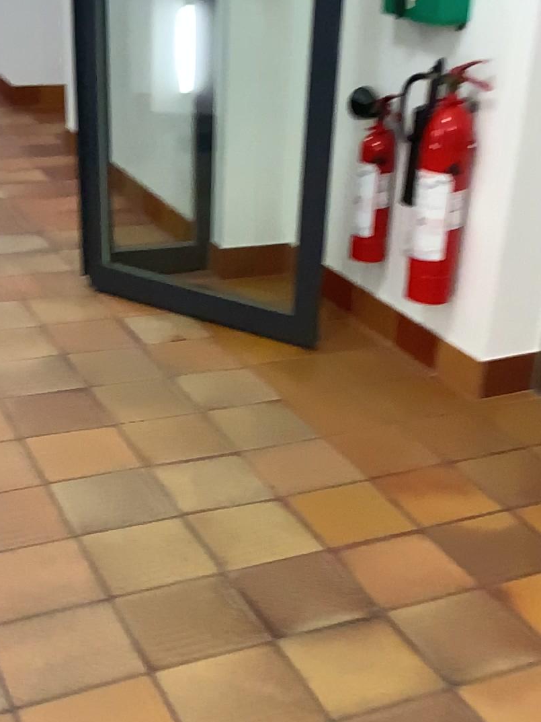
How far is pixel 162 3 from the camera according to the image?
172 inches

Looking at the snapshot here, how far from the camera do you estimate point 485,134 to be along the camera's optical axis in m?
3.00

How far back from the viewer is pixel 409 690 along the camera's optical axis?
6.36 feet

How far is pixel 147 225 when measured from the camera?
14.1 feet

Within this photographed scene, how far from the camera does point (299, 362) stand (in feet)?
10.8

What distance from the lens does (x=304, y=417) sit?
2.96 m

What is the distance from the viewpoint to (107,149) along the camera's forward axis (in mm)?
4839

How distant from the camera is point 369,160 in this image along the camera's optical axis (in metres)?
3.36

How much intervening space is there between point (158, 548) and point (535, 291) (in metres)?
1.38

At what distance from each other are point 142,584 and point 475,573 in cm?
72

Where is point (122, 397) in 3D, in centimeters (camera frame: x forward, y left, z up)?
(302, 42, -10)

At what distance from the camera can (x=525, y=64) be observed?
284 cm

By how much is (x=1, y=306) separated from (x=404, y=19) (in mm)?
1576

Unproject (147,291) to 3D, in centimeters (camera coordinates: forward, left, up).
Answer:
(375, 42, 24)

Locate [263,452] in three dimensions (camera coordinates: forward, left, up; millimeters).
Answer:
(2762, 17, -237)

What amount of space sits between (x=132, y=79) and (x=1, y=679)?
10.8 ft
